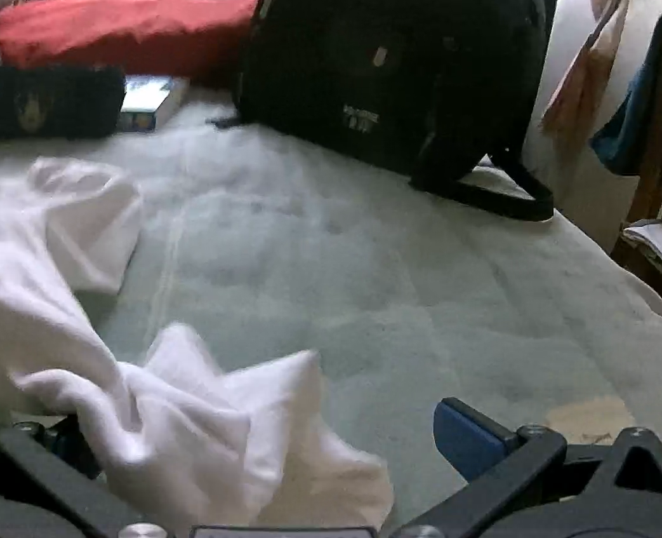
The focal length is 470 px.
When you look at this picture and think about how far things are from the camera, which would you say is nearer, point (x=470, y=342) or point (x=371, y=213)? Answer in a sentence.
Point (x=470, y=342) sits closer.
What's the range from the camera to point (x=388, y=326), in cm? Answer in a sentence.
It's about 27 cm away.
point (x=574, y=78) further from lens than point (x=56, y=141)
yes
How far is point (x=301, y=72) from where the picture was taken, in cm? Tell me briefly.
52 cm from the camera.
